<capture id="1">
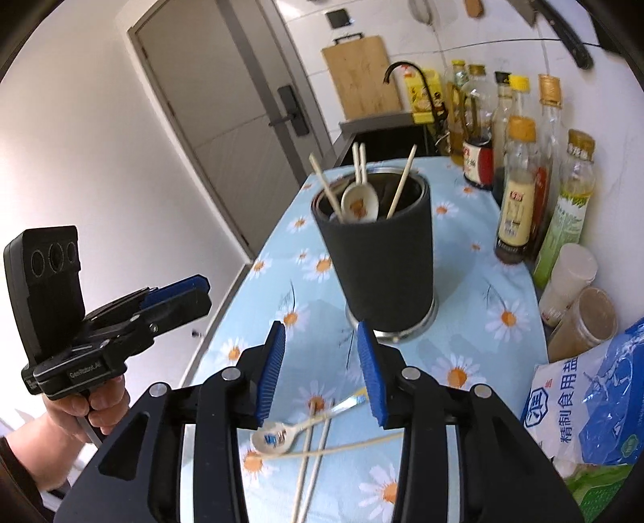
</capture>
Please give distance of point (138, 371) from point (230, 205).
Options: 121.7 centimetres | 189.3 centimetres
121.7 centimetres
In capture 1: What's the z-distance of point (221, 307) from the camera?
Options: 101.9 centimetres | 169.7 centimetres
169.7 centimetres
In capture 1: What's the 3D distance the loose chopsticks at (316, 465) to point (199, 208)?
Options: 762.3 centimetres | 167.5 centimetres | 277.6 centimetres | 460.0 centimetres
167.5 centimetres
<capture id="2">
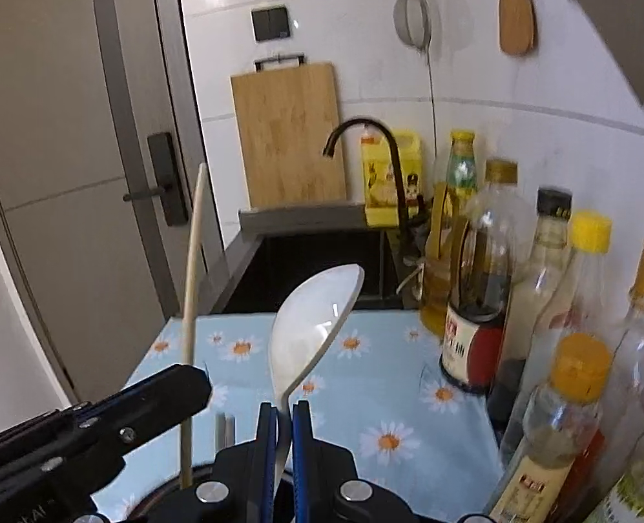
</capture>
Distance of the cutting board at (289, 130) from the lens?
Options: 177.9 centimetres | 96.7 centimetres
96.7 centimetres
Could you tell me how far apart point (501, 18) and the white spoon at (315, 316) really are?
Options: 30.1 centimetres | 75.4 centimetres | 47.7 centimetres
47.7 centimetres
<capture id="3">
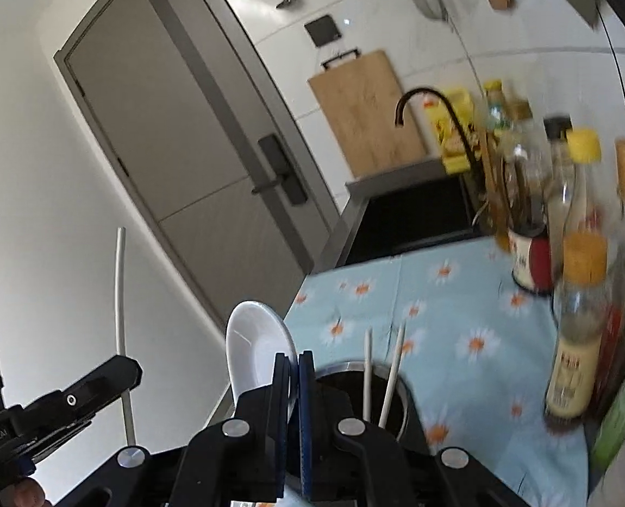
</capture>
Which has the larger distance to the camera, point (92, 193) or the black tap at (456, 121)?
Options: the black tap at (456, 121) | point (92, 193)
point (92, 193)
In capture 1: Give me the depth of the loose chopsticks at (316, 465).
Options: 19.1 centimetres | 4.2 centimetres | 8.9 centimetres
19.1 centimetres
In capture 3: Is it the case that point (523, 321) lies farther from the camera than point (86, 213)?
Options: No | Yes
No
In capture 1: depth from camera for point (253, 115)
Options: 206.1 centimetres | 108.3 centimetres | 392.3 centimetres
108.3 centimetres
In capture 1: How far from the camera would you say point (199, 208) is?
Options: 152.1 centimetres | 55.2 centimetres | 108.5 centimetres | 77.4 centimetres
152.1 centimetres
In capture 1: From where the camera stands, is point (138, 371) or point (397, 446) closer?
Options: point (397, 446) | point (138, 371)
point (397, 446)
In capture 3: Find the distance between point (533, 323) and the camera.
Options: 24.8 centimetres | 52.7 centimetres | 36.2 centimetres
36.2 centimetres
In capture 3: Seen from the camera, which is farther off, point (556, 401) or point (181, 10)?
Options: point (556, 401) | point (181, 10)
point (181, 10)
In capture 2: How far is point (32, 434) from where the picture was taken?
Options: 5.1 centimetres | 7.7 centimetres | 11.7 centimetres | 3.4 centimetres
11.7 centimetres
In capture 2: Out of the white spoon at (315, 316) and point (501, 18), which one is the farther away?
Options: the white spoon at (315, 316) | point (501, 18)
point (501, 18)
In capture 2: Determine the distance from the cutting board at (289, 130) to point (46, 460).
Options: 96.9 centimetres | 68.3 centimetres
96.9 centimetres
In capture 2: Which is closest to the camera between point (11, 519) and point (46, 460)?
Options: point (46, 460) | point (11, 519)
point (11, 519)
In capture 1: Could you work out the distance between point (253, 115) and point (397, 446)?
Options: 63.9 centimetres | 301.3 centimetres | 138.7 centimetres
138.7 centimetres
